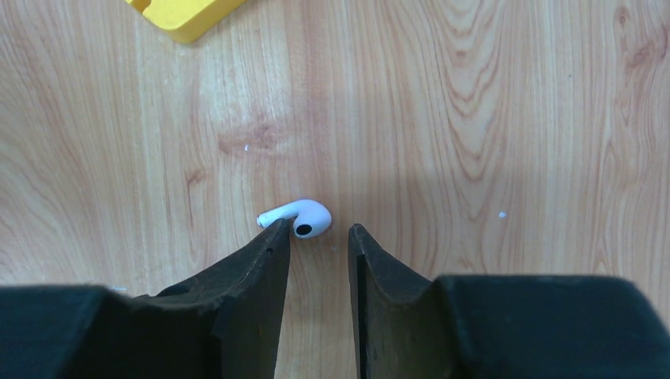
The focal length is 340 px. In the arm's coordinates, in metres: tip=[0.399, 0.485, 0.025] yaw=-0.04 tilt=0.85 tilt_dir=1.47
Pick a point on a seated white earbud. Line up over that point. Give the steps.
Seated white earbud: at (310, 213)
Going straight down, the gripper lands at: (317, 228)
Error right in the picture ≈ -0.003 m
Error up in the picture ≈ 0.006 m
Picture right, in the arm's axes = (cos(yaw), sin(yaw)) = (cos(-0.04), sin(-0.04)) = (0.999, -0.040)
Picture up, in the arm's axes = (-sin(yaw), cos(yaw)) = (0.040, 0.999)
Move = error right · picture right + error up · picture up = -0.003 · (0.999, -0.040) + 0.006 · (0.040, 0.999) = (-0.003, 0.006) m
New position = tip + move = (0.399, 0.485) + (-0.003, 0.006) = (0.396, 0.491) m
Length of the move = √((-0.003)² + 0.006²) = 0.007 m
Lined up before moving (within 0.02 m)? 0.007 < 0.02, so yes
